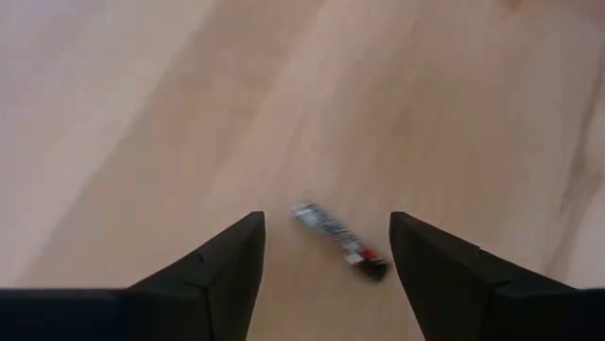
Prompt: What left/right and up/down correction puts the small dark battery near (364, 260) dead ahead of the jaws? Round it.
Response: It needs 1 cm right and 2 cm down.

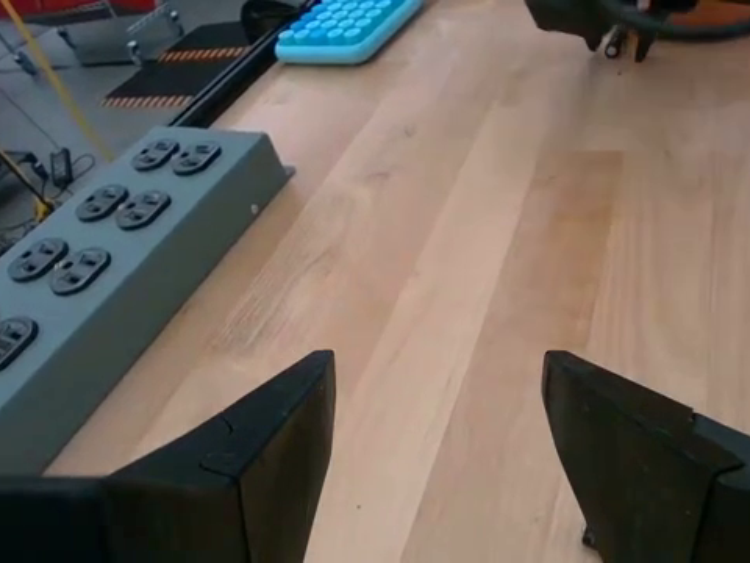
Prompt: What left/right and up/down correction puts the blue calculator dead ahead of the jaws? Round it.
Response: It needs 7 cm left and 11 cm up.

